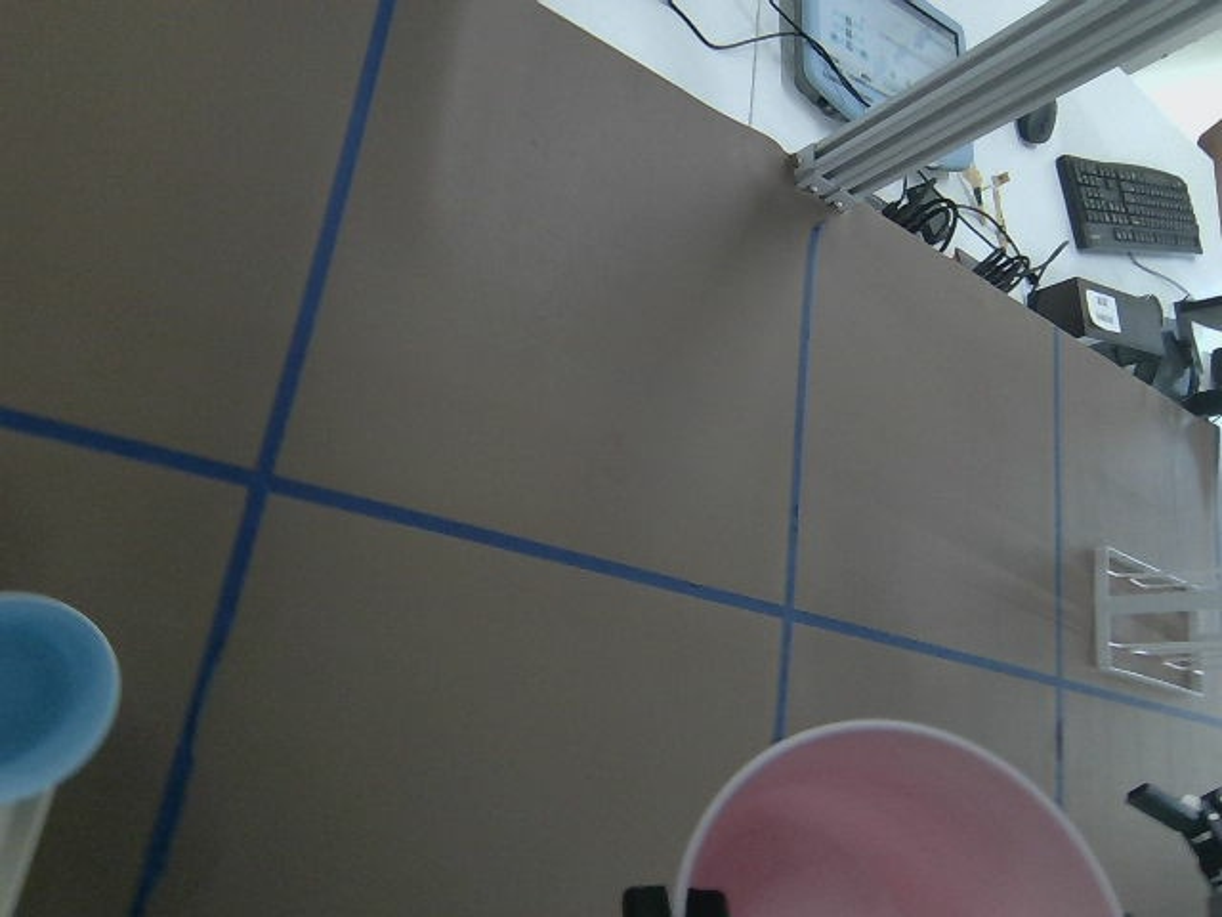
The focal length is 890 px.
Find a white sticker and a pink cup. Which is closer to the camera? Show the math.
White sticker: pixel (1100, 306), depth ≈ 116.7 cm
Pink cup: pixel (867, 816), depth ≈ 24.5 cm
Compare the depths: 24.5 < 116.7
Answer: pink cup
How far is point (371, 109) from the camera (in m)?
0.548
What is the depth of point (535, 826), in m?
0.527
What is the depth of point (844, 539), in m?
0.736
